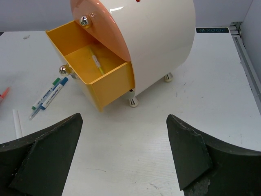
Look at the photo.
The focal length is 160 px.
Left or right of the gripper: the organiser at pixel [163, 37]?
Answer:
right
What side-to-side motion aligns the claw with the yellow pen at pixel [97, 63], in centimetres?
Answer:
7.5 centimetres to the left
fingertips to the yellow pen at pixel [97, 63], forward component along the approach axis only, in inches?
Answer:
approximately 9.0 inches
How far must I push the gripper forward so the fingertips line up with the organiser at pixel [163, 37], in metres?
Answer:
approximately 0.182 metres
